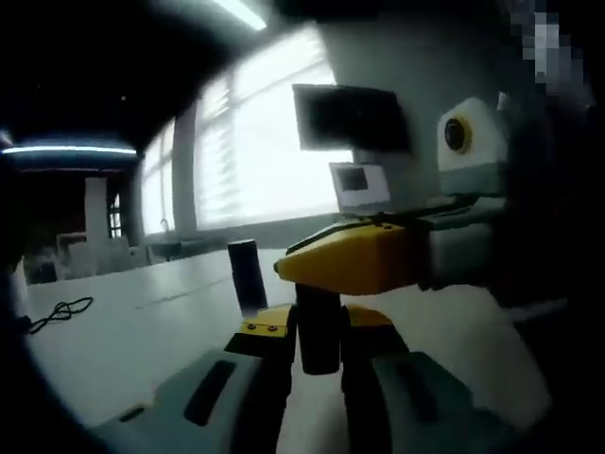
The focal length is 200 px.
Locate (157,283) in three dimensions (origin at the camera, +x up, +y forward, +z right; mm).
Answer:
(-195, 465, -470)

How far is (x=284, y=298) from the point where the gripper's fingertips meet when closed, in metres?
0.25

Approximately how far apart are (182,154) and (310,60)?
191.2cm

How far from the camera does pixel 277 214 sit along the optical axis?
152.3 centimetres

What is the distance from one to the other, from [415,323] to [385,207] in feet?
2.96

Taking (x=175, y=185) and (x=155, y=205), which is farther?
(x=155, y=205)

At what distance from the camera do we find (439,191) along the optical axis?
968 millimetres

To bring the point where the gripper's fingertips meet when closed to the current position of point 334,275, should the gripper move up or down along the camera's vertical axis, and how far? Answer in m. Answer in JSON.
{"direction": "up", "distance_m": 0.028}

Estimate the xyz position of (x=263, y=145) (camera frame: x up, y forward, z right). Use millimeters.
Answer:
(613, 1540, -382)

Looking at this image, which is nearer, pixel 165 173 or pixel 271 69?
pixel 271 69

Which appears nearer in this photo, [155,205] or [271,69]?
[271,69]

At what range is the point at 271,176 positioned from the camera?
4.983ft

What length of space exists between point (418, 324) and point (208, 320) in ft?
0.99

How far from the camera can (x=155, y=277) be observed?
53.1 centimetres

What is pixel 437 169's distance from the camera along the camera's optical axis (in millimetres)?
962

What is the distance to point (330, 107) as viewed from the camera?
2.871 ft

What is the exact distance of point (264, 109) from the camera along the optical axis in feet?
4.97

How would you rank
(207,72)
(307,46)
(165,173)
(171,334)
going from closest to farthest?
(171,334), (307,46), (207,72), (165,173)

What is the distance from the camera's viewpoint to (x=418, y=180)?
1026mm

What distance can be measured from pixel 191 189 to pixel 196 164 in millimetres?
305

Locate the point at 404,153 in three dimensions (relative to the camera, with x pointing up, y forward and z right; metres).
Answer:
(0.392, 1.051, 0.558)

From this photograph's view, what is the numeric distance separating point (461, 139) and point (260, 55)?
2246 millimetres

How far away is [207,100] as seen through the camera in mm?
1881

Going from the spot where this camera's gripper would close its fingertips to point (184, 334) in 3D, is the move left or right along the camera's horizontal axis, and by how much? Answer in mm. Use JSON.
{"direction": "left", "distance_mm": 178}

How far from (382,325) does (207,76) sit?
300.1 cm

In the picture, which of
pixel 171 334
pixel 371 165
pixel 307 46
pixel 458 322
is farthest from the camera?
pixel 307 46

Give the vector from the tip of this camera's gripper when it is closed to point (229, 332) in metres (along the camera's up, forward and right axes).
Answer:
(-0.105, 0.106, -0.109)
